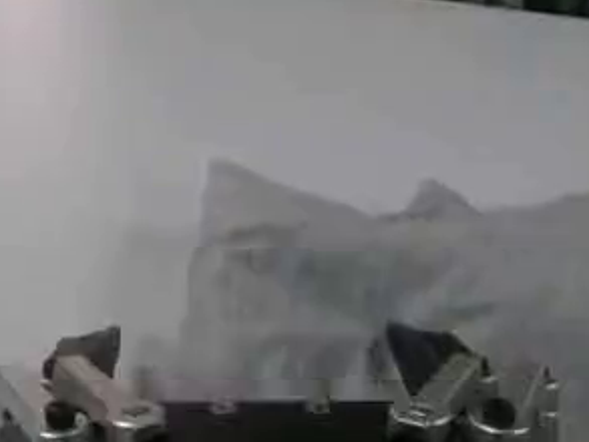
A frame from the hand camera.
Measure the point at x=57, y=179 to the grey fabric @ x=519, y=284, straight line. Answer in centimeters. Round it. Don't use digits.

twenty-two centimetres

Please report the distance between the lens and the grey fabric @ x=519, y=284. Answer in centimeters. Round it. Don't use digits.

thirty centimetres

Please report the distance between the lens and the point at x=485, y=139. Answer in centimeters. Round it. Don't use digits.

forty-one centimetres

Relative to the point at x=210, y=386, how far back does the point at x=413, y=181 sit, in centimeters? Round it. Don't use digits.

thirteen centimetres

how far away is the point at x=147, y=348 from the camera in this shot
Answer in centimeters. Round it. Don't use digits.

twenty-four centimetres

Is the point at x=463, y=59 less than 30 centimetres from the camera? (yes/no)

no

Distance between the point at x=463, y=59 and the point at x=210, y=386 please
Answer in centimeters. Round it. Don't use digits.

thirty-six centimetres

